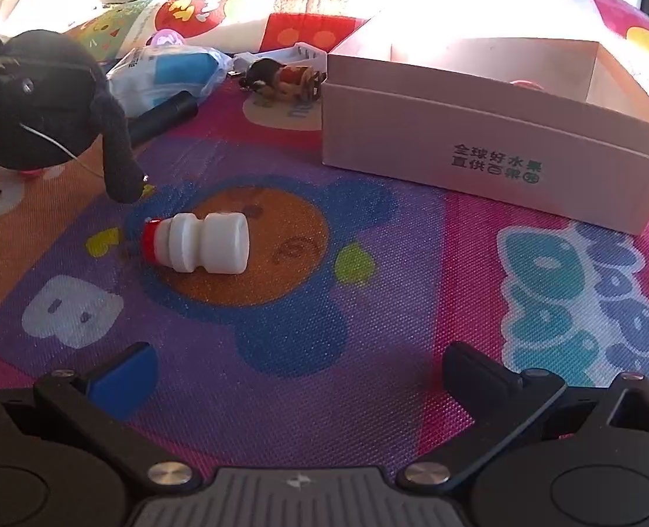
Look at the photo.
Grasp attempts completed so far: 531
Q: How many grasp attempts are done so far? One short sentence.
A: So far, 531 grasp attempts are done.
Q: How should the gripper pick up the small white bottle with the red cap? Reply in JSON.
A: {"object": "small white bottle with red cap", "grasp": "close the jaws across the narrow waist of the body", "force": "light to moderate", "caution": "it is lying on its side and may roll, so center it before closing"}
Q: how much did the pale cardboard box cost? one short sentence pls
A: I can't tell the box's price from the photo.
Q: does the white bottle at column 199, row 242 sit closer to the lens than the point at column 335, row 154 does
Yes or no?
A: Yes.
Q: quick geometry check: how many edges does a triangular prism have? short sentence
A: A triangular prism has nine edges.
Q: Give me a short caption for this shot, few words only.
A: Gripper facing a bottle on a colorful mat
